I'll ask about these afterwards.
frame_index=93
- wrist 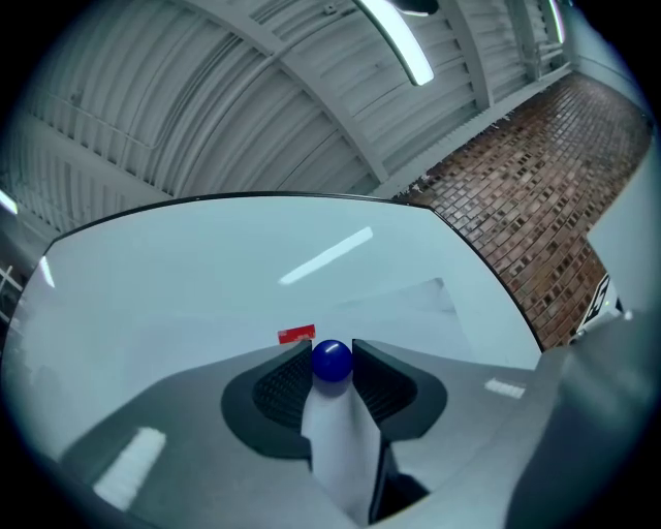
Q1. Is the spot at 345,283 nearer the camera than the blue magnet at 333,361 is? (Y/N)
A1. N

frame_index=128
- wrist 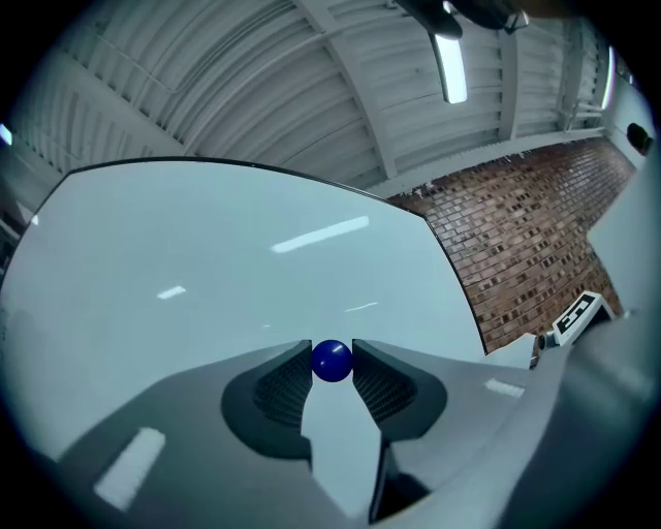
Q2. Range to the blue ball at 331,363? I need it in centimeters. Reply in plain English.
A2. Close to 10.0cm.

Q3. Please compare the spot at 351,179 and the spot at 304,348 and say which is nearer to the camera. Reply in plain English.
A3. The spot at 304,348 is closer to the camera.

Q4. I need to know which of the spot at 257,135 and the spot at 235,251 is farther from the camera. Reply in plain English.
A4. The spot at 257,135.

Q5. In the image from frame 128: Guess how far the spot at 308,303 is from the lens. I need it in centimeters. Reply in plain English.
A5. 20.3cm or so.

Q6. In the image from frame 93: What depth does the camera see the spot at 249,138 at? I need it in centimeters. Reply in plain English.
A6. 83.4cm or so.

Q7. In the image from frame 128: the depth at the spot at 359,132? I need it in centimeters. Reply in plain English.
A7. The camera is 97.6cm from the spot at 359,132.

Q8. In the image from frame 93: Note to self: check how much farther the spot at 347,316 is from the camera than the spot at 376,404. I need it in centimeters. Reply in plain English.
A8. My estimate is 8.9cm.

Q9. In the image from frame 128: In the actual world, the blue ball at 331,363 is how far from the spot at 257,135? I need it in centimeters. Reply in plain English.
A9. About 136.6cm.

